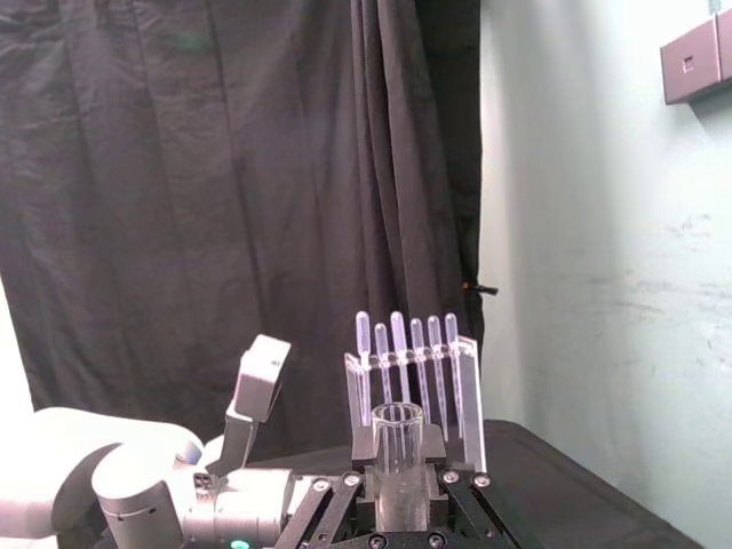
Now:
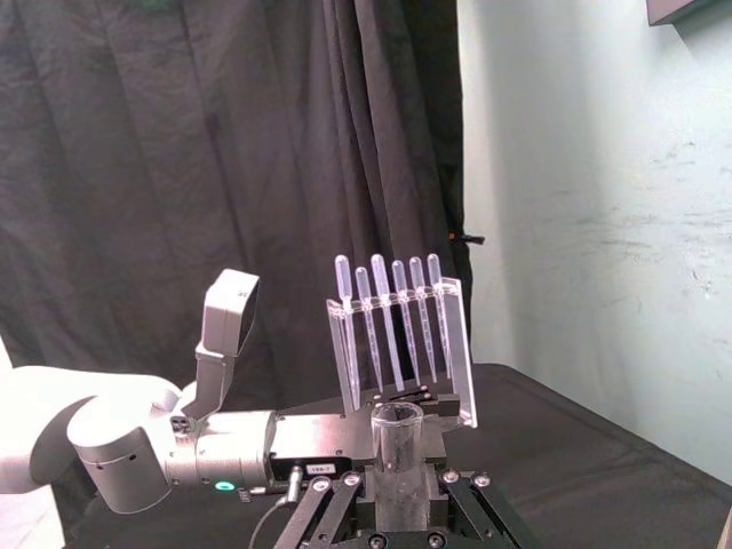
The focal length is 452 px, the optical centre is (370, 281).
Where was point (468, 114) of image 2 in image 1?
[486, 168]
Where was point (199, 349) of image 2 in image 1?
[230, 411]
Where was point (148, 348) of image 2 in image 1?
[158, 379]
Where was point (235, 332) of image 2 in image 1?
[266, 399]
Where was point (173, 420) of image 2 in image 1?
[196, 476]
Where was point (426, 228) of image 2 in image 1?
[441, 280]
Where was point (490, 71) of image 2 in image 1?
[509, 129]
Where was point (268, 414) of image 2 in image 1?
[287, 473]
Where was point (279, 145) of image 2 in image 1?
[302, 189]
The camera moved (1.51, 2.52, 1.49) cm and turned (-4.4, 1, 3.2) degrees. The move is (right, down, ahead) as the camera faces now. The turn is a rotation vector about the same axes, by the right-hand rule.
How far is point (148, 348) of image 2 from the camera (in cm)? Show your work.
Match in image 1: (158, 379)
Lens distortion: small
Without the rotation = (158, 379) rotated by (4.4, -1, -3.2) degrees = (156, 356)
Parallax in x = 156 - 148 = 8 px, too small to triangulate
Depth by eye ~ 120.4 cm
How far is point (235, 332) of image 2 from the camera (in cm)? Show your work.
Match in image 1: (266, 399)
Lens distortion: small
Without the rotation = (266, 399) rotated by (4.4, -1, -3.2) degrees = (265, 369)
Parallax in y = 369 - 332 = 37 px
Pixels from centre = 369 - 281 = 88 px
Depth = (focal length * move down - pixels from centre * move ahead) / parallax = (452 * 2.52 - 88 * 1.49) / 37 = (1139.04 - 131.12) / 37 = 1007.92 / 37 = 27.2 cm
